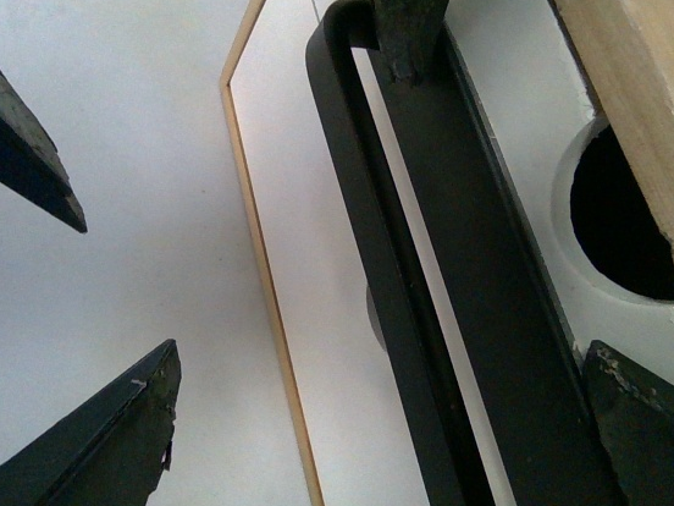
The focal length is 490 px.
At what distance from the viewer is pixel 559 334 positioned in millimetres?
105

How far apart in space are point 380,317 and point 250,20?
199 millimetres

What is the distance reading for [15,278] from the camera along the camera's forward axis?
0.704 feet

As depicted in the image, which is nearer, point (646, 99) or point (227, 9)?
point (646, 99)

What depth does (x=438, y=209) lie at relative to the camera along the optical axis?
0.123 m

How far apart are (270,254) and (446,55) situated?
0.504ft

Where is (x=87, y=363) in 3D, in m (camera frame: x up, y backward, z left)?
(-0.049, -0.215, 0.112)

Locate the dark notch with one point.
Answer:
[625,229]

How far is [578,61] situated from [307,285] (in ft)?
0.485

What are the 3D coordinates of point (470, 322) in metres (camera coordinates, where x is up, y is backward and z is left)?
(-0.016, -0.116, -0.032)

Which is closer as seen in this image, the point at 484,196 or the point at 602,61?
the point at 602,61

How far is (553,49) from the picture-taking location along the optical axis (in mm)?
103

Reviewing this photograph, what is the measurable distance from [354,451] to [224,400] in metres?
0.073

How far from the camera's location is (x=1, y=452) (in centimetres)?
19.1

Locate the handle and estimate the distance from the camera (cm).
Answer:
[369,254], 11.2 cm

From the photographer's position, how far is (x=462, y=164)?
121 mm

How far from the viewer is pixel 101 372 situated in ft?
0.712

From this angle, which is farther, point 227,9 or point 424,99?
point 227,9

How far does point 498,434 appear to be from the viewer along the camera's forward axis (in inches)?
4.33
